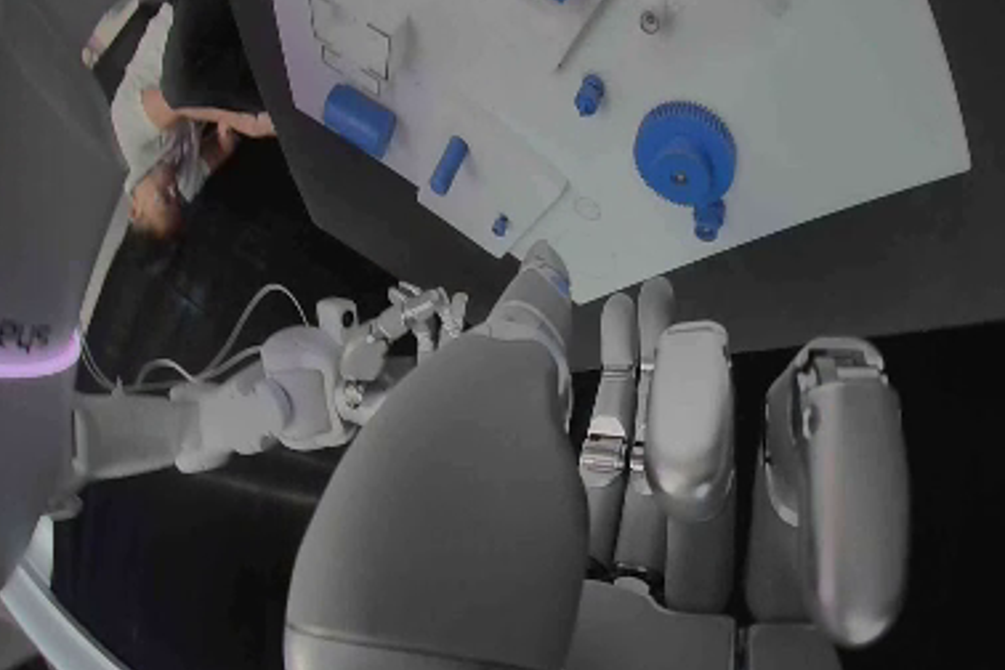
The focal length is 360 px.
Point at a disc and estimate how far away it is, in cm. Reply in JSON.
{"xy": [681, 158], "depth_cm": 17.5}
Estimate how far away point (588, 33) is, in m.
0.157
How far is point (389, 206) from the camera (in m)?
0.438
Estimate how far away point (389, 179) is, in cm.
38.0
